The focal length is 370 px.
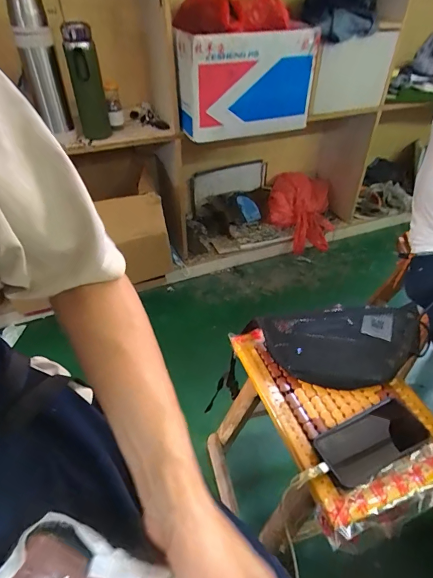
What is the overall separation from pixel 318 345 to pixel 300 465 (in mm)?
200

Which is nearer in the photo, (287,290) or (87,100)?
(87,100)

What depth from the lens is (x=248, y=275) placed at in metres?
1.60

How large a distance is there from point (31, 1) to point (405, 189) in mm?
1650

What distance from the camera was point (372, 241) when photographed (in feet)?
5.37

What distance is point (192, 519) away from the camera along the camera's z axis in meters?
0.27

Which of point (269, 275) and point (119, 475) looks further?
point (269, 275)

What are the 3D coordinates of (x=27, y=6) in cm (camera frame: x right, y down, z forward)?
(-45.2, -67.6, 88.0)

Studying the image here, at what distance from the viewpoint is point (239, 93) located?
1127 millimetres

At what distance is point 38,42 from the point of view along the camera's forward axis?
93.4 cm

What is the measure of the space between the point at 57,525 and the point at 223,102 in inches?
39.98

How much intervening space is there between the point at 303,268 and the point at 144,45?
100.2 centimetres

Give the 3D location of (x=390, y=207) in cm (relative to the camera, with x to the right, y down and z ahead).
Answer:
(83.2, -38.9, 176.3)

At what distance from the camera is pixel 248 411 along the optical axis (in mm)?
814

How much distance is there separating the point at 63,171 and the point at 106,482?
30.6 cm

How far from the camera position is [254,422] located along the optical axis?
1015mm

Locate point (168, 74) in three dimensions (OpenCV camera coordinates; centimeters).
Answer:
(-14.0, -62.2, 106.4)

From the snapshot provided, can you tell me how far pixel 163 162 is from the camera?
1.35m

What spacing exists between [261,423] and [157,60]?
1077 mm

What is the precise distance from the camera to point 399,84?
1608 mm

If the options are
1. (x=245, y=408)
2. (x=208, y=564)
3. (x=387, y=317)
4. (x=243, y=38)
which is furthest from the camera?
(x=243, y=38)

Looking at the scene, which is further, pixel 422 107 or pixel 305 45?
pixel 422 107

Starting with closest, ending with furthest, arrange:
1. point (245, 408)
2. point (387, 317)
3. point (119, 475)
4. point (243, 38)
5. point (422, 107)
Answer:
point (119, 475), point (387, 317), point (245, 408), point (243, 38), point (422, 107)
